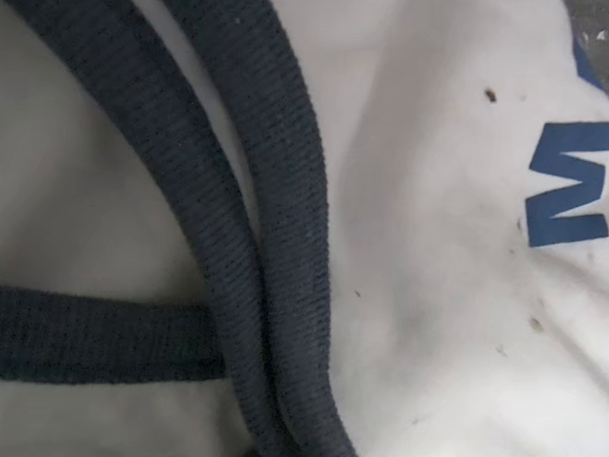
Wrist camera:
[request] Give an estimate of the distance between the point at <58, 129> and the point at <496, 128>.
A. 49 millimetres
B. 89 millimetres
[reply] B
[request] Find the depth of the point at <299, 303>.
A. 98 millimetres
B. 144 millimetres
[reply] A
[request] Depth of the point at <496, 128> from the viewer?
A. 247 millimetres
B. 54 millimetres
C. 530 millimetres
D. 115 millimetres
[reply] D
